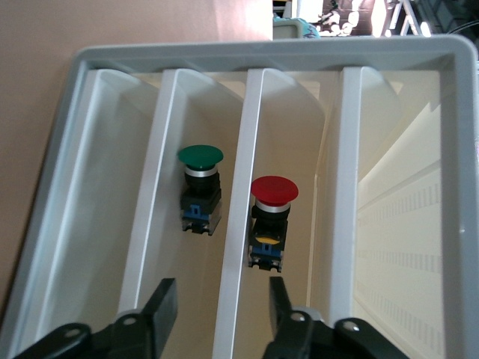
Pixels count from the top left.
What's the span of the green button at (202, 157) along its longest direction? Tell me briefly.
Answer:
Measured along its longest side, the green button at (202, 157) is about 1.4 inches.
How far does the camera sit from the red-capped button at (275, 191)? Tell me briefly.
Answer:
In camera coordinates, the red-capped button at (275, 191) has a depth of 8.9 inches.
